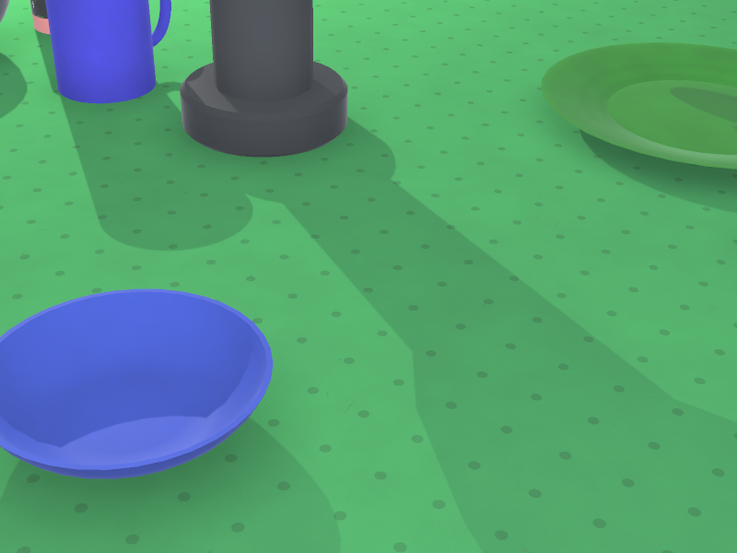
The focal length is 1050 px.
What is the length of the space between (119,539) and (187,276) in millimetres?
217

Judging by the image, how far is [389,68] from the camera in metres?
0.950

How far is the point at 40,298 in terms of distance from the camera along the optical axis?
0.618 m

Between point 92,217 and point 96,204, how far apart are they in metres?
0.018

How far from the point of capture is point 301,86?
79.9 centimetres

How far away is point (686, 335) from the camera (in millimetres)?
600

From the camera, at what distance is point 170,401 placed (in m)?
0.533

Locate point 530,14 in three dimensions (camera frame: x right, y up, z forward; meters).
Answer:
(0.169, 0.273, 1.092)

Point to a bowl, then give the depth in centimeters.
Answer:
[128,382], 54.6 centimeters

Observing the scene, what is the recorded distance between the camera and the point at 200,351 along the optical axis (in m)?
0.558

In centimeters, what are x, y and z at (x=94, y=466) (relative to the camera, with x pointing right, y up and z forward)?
(-11.8, -8.2, 45.1)

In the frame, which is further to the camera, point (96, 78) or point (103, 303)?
point (96, 78)

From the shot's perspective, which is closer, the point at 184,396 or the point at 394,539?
the point at 394,539

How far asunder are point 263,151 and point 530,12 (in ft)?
1.449

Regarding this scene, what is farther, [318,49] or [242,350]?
[318,49]

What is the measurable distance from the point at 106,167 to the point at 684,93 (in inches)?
19.32

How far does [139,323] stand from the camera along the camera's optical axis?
56.8cm

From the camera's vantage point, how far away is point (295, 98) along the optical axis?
795mm
